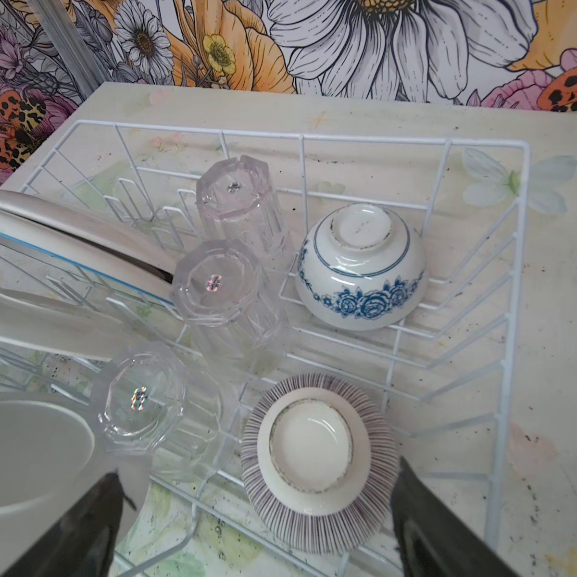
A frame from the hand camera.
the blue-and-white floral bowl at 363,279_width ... 10.3 centimetres.
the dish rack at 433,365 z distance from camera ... 26.9 centimetres.
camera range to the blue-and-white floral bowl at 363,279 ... 24.8 centimetres.
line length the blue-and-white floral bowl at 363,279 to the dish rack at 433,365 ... 9.5 centimetres.
